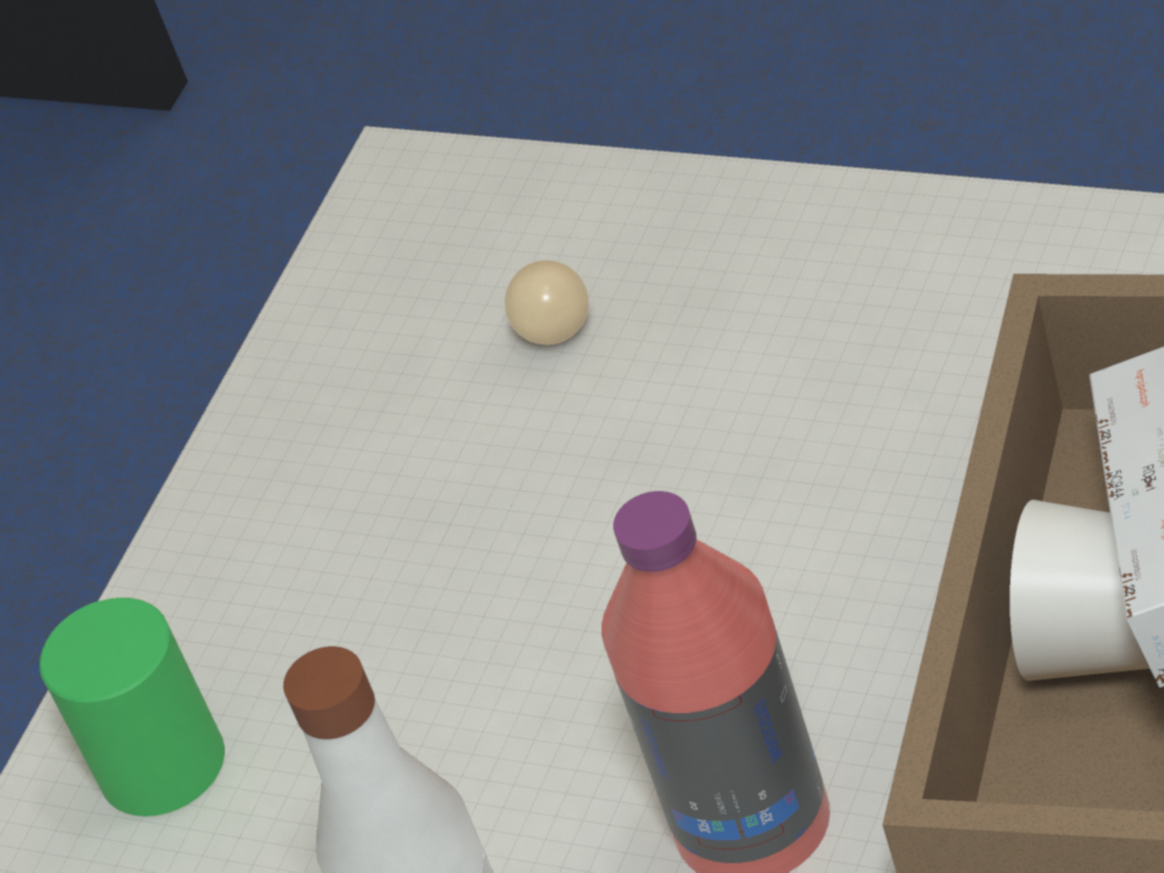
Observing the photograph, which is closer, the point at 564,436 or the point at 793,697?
the point at 793,697

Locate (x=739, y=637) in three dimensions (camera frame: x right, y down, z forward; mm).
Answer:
(61, 78, 1500)

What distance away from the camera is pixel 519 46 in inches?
122.27

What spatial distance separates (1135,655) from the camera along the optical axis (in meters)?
1.575

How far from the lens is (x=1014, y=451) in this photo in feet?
5.378

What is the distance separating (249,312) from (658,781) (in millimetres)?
1447

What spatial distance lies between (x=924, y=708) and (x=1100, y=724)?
0.103 meters

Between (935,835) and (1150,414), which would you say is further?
(1150,414)

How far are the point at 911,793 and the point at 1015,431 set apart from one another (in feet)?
0.663

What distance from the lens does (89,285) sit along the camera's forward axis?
3029 millimetres

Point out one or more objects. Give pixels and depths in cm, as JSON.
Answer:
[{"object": "bottle", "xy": [710, 697], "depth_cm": 150.6}, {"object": "cylinder", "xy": [133, 706], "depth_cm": 164.2}]

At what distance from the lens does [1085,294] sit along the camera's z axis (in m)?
1.670

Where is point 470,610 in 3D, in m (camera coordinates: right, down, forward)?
(-0.050, 0.078, 1.732)

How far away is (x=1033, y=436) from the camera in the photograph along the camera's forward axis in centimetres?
167.3

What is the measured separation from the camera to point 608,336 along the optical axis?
183.2 centimetres

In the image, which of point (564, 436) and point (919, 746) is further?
point (564, 436)

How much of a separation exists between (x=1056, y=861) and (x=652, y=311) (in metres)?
0.438

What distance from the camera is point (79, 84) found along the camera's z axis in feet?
10.385
